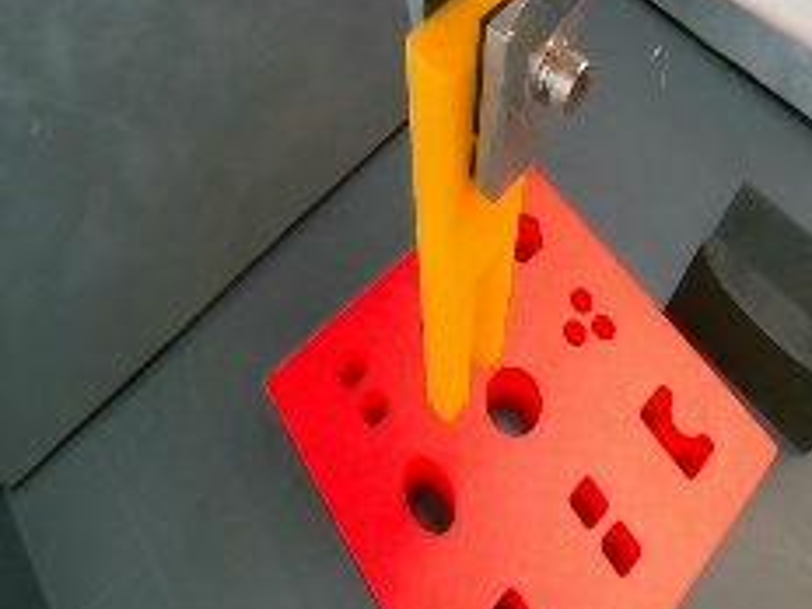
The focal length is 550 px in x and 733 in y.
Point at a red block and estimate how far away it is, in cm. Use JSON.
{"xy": [530, 481], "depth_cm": 32.5}
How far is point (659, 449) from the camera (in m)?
0.334
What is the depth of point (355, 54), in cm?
45.9
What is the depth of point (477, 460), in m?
0.329
